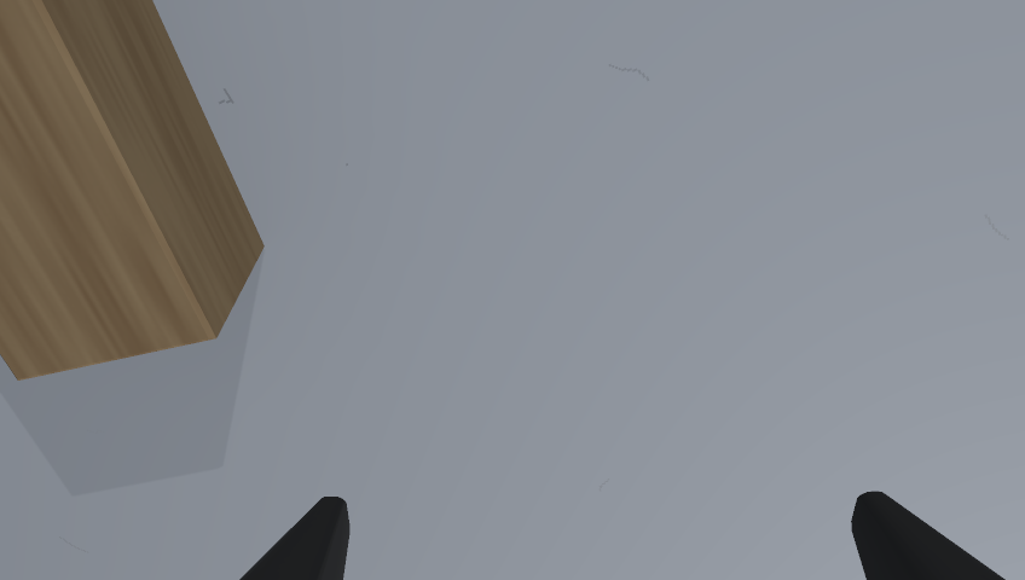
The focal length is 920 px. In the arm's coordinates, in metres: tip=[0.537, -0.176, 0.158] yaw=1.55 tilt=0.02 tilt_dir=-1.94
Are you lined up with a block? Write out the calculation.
Block: pixel (109, 191)
Going straight down, the gripper lands at: (578, 252)
Offset right in the picture ≈ -0.070 m
Offset up in the picture ≈ 0.029 m
Picture right, in the arm's axes = (cos(yaw), sin(yaw)) = (cos(1.55), sin(1.55)) = (0.021, 1.000)
Picture up, in the arm's axes = (-sin(yaw), cos(yaw)) = (-1.000, 0.021)
Move = offset right × picture right + offset up × picture up = -0.070 × (0.021, 1.000) + 0.029 × (-1.000, 0.021) = (-0.030, -0.069) m
New position = tip + move = (0.537, -0.176) + (-0.030, -0.069) = (0.507, -0.245) m
Distance to move = √((-0.030)² + (-0.069)²) = 0.075 m
Lined up (within 0.02 m)? 0.075 ≥ 0.02, so no
